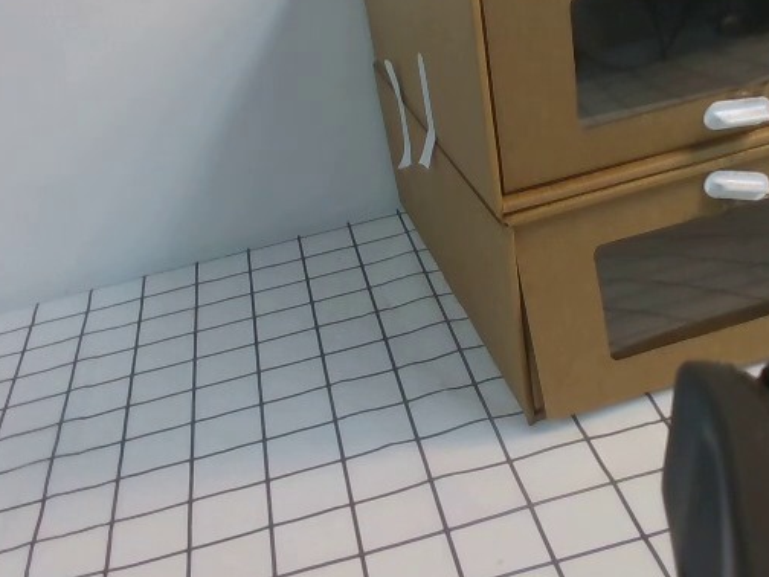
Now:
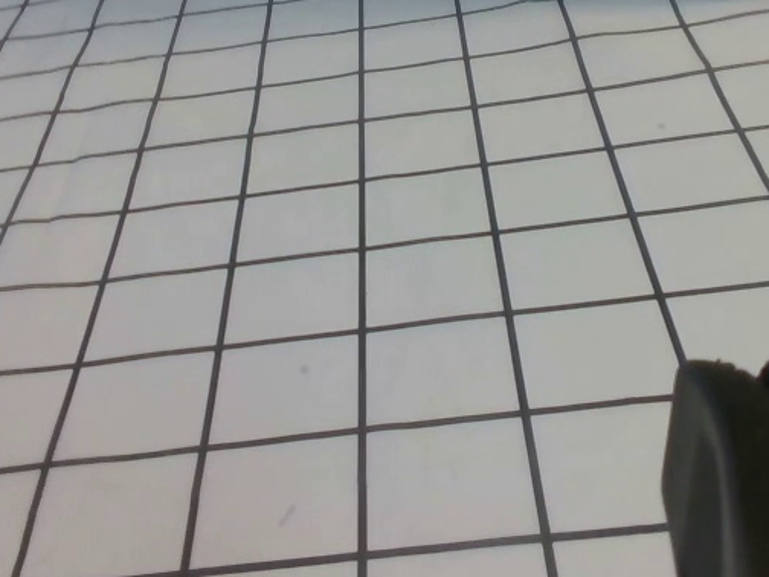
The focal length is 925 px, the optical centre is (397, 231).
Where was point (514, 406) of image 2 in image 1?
out of view
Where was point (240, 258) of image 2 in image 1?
out of view
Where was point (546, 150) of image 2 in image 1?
out of view
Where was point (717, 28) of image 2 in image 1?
[533, 462]
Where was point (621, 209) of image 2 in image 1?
out of view
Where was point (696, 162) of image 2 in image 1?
out of view
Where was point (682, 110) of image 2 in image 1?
[514, 545]
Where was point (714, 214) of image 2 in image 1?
out of view
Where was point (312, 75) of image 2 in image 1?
[232, 533]
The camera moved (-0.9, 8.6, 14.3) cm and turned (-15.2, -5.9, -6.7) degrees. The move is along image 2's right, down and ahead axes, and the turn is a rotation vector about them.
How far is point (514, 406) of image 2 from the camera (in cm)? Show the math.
Match in image 1: out of view, so can't triangulate
Estimated depth ≈ 26.4 cm
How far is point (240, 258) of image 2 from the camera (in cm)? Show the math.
Match in image 1: out of view, so can't triangulate
Estimated depth ≈ 32.8 cm
